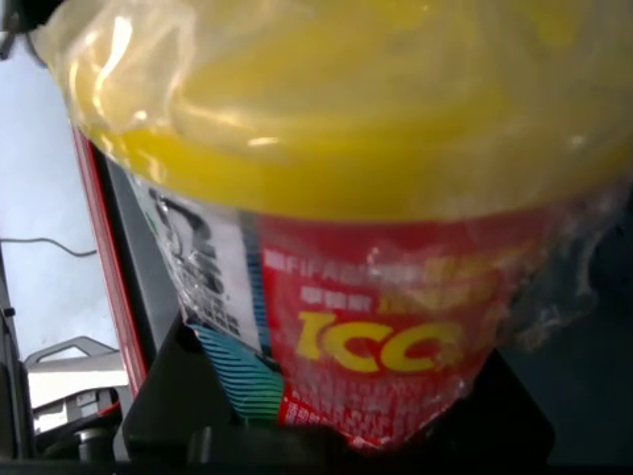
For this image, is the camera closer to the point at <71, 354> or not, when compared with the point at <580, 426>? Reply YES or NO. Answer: NO
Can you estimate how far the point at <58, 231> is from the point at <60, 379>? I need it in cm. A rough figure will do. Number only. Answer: 40
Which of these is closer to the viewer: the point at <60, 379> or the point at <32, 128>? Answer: point at <60, 379>
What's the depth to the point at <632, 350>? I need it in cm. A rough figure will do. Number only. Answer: 26
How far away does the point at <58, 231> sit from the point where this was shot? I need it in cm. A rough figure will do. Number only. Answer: 112
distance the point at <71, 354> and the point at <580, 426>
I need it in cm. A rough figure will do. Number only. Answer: 107
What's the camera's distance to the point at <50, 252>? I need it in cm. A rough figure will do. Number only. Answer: 109
